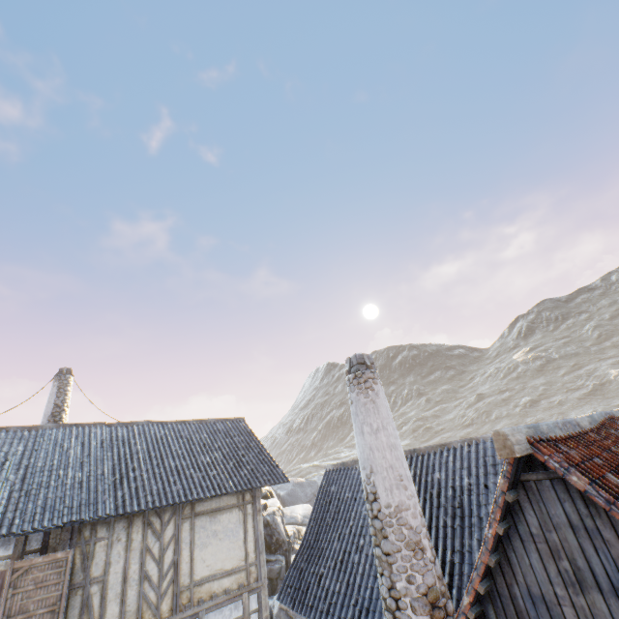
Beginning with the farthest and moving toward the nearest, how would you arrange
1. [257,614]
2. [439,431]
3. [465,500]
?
[439,431]
[257,614]
[465,500]

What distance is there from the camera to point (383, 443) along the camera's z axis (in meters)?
5.84

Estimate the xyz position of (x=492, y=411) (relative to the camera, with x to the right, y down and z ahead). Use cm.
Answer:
(3329, 1853, 5622)

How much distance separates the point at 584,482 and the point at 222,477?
1041cm

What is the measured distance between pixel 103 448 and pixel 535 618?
476 inches

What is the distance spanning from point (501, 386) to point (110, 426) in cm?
7444

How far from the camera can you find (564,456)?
13.1 ft

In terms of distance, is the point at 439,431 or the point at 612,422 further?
the point at 439,431

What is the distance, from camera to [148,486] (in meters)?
9.66

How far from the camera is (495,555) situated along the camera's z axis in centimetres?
418

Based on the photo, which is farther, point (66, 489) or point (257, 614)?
point (257, 614)

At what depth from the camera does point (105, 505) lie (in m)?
8.52

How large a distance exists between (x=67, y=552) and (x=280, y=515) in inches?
402

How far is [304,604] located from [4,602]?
6820mm

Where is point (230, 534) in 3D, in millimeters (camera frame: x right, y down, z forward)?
(-2638, 7527, 10359)

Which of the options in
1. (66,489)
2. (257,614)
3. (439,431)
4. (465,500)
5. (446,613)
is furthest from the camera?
(439,431)

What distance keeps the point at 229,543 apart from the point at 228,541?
0.22 feet

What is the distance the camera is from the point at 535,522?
4.02m

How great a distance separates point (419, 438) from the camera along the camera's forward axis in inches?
2357

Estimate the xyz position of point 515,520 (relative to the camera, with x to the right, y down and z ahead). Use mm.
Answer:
(2786, 2865, 4195)

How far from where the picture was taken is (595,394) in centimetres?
4731

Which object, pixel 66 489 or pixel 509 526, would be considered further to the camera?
pixel 66 489

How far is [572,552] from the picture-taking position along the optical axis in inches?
146
